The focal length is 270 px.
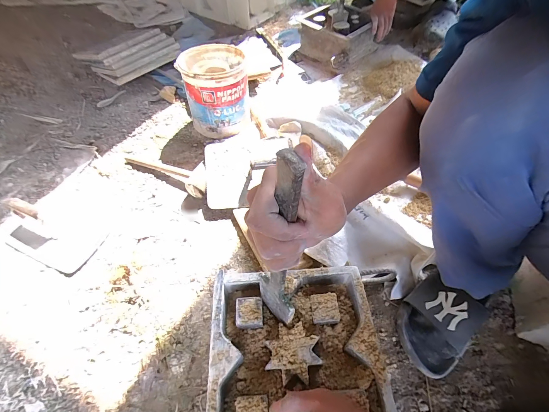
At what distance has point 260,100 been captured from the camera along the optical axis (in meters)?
0.92

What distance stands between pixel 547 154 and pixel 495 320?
451mm

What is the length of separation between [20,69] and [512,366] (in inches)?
64.77

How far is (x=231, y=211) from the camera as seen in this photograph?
64.4 cm

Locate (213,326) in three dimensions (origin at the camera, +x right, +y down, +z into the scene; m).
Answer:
(-0.085, 0.168, 0.375)

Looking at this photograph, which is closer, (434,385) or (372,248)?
(434,385)

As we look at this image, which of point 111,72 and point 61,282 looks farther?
point 111,72

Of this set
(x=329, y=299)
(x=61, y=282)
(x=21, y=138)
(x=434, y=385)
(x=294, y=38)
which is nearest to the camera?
(x=329, y=299)

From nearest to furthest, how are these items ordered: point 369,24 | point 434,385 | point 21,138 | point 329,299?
1. point 329,299
2. point 434,385
3. point 21,138
4. point 369,24

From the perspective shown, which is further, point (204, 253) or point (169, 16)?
point (169, 16)

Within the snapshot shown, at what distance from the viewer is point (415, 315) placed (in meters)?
0.48

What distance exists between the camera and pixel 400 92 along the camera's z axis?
0.93 m

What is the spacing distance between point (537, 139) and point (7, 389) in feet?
2.48

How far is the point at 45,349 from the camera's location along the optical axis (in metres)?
0.48

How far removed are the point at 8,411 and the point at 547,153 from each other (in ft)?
2.42

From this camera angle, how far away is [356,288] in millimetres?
407

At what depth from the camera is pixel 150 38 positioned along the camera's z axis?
922 mm

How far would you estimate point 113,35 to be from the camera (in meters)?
1.07

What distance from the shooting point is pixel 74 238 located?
604mm

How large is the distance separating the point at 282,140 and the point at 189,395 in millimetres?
586

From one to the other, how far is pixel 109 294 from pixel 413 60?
1.24 metres

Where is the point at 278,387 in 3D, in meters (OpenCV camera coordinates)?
(0.005, 0.237, 0.350)

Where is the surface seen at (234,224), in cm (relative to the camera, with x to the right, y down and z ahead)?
(-9.5, 4.3, 63.1)
